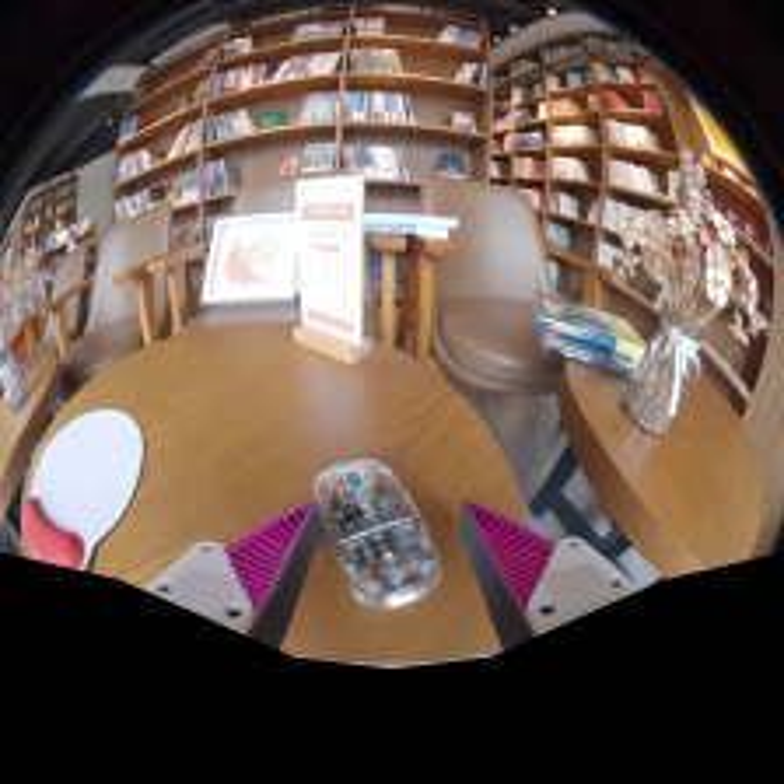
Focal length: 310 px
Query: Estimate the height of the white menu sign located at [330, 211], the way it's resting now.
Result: Around 21.2 centimeters.
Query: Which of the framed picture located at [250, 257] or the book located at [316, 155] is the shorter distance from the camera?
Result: The framed picture.
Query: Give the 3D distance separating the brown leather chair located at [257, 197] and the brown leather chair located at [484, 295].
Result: Around 84.1 centimeters.
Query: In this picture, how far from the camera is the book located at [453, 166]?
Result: Around 151.2 centimeters.
